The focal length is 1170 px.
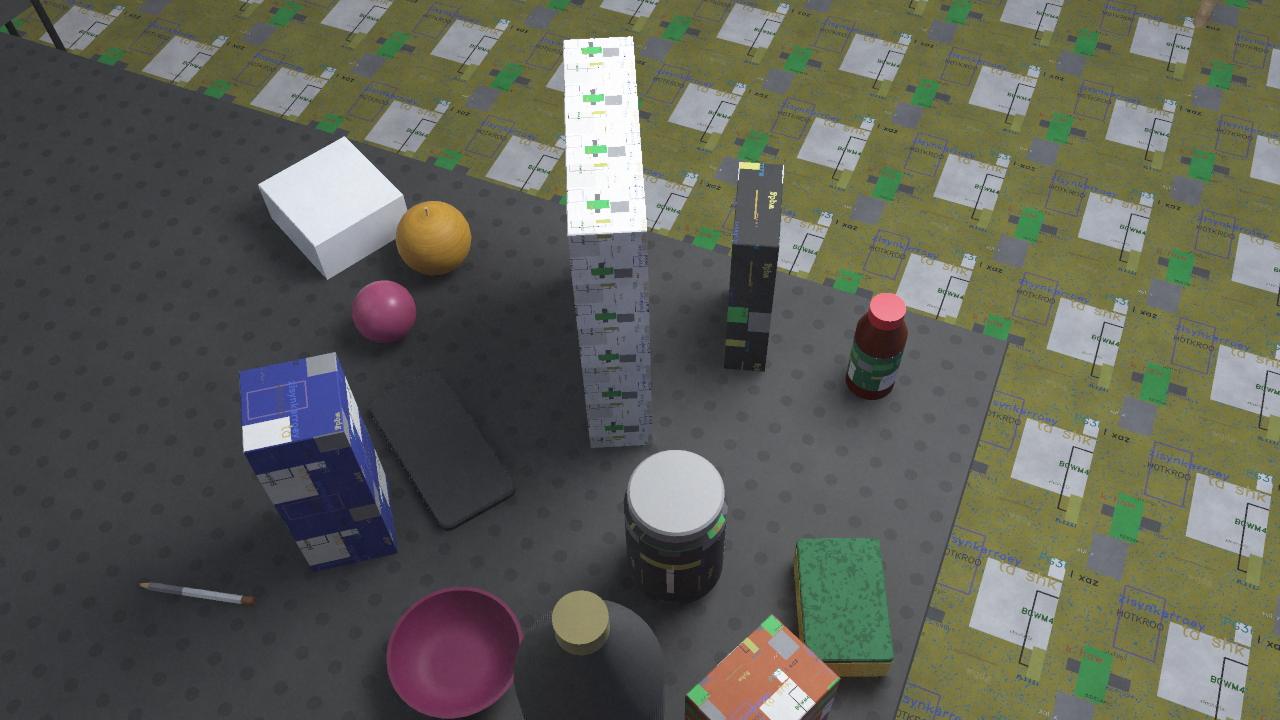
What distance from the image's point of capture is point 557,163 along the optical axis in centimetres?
223.0

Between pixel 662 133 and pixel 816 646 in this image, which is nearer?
pixel 816 646

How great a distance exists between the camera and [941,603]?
1.71 meters

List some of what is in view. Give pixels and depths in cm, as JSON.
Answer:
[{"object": "box", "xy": [334, 206], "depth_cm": 114.0}]

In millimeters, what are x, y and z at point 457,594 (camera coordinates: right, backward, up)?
(-145, -934, -187)

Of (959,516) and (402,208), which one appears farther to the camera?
(959,516)

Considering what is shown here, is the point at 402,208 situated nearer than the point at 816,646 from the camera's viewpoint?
No

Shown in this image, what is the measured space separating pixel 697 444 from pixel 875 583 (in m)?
0.20

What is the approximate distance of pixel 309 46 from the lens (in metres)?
2.44

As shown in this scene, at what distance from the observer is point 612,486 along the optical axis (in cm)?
101.6

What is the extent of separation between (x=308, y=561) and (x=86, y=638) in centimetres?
18.6

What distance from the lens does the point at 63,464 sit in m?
1.04

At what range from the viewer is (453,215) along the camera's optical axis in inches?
44.03

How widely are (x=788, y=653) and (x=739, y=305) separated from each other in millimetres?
321

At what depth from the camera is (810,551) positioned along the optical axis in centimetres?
93.7

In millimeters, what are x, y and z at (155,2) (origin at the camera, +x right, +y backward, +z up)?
(-1044, -2528, 770)

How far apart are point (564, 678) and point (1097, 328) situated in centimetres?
158.9

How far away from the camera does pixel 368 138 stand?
227.9cm
